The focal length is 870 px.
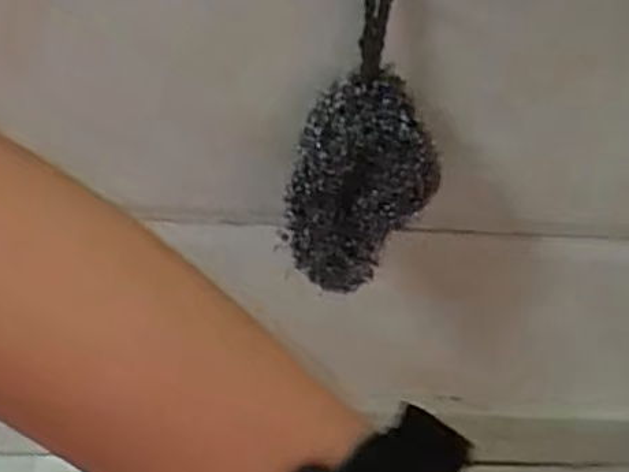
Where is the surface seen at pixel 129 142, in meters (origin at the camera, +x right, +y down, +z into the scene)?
(-0.090, -0.045, 0.432)

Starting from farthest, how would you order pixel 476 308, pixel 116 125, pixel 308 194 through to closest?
pixel 476 308 → pixel 116 125 → pixel 308 194

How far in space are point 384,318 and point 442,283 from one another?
4.1 cm

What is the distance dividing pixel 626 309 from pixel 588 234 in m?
0.06

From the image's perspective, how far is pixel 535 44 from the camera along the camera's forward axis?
362 mm

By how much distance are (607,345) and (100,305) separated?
37.8cm

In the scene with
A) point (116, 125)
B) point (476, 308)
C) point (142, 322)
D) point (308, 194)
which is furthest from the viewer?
point (476, 308)

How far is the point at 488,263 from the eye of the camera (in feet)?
1.58

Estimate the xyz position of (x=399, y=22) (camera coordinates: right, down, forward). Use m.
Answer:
(0.038, -0.095, 0.390)

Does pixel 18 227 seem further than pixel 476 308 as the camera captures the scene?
No

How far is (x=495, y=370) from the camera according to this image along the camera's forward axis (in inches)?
20.59

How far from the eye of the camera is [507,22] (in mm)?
365

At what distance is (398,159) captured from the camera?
1.230 ft

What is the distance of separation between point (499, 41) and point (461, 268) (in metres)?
0.15

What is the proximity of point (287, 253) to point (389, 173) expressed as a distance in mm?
59

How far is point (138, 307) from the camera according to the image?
21.1cm

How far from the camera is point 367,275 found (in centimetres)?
40.3

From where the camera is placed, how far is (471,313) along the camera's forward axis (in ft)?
1.67

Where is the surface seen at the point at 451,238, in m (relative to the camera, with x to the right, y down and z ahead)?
(0.074, 0.001, 0.470)

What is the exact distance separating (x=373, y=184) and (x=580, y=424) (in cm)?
24.2

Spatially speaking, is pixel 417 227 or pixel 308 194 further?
pixel 417 227

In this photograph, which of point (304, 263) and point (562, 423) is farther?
point (562, 423)

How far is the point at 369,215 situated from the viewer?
0.38 metres
